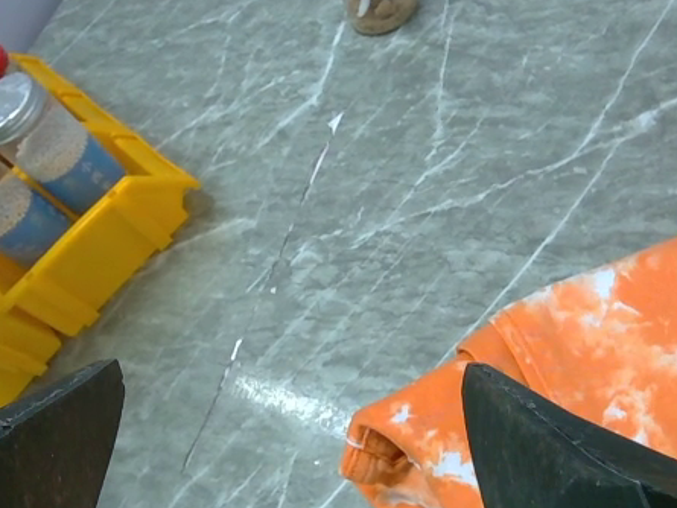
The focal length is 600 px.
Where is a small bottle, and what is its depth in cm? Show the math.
Pixel: (19, 119)
Edges: (22, 169), (72, 115)
Apparent size = √((72 - 22)² + (169 - 115)²) = 74 px
Physical size ≈ 5.7 cm
Depth = focal length × physical size / apparent size = 600 × 5.7 / 74 = 46.2 cm
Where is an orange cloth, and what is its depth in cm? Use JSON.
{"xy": [657, 344], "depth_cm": 29.9}
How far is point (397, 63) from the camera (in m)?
0.512
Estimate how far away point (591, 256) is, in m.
0.374
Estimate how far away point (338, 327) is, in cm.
42.1
